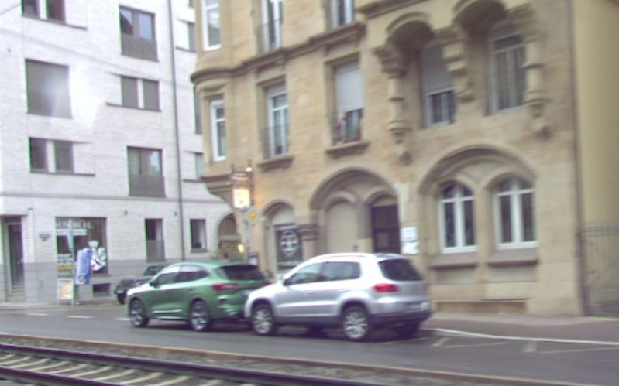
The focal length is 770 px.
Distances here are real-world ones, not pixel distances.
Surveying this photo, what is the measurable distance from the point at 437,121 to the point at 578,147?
149 inches

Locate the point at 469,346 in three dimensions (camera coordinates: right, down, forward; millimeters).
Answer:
(3011, 2788, 14164)

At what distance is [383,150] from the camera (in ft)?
66.2

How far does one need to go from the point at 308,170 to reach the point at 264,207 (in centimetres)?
214

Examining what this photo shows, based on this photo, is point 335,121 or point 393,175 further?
point 335,121

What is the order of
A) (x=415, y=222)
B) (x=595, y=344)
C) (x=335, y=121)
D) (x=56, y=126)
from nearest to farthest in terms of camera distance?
(x=595, y=344)
(x=415, y=222)
(x=335, y=121)
(x=56, y=126)

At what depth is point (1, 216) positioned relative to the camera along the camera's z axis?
35765 mm

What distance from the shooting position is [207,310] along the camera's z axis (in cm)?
1765

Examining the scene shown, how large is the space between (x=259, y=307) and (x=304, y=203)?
6.03 m

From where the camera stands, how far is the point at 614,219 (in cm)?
1788

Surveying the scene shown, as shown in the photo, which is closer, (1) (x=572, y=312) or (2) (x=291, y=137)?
(1) (x=572, y=312)

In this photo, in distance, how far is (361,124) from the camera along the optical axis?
20.7 metres

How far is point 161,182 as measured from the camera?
138 feet

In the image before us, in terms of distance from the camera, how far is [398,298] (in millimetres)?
14372

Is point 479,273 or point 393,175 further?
point 393,175

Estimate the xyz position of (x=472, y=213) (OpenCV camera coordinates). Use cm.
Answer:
(462, 56, 2152)

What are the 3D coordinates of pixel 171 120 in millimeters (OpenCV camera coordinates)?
(-7319, -3747, 42761)

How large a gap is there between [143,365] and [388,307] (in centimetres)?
494

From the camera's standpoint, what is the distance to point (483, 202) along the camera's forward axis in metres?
18.3

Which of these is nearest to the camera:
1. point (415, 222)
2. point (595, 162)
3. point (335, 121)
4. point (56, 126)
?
point (595, 162)

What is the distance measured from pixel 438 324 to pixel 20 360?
8.59 m

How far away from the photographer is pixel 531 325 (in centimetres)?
1597

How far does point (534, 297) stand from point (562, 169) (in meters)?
2.82
